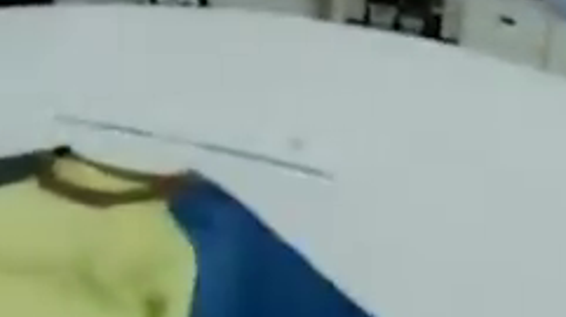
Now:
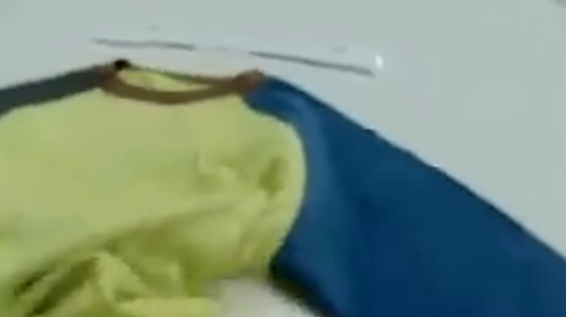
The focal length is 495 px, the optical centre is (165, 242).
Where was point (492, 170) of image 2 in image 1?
[425, 299]
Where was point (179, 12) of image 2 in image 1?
[152, 88]
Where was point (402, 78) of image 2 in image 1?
[357, 180]
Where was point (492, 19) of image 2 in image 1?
[483, 104]
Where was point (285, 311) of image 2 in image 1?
out of view
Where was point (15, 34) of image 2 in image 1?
out of view
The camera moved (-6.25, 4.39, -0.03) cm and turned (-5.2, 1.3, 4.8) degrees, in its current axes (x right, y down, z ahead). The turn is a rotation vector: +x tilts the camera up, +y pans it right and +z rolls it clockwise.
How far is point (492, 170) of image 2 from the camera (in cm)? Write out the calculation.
In image 1: (425, 299)
Lens distortion: too large to triangulate
Depth by eye ≈ 26.8 cm
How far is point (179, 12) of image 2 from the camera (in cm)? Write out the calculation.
In image 1: (152, 88)
Lens distortion: too large to triangulate
Depth by eye ≈ 54.0 cm
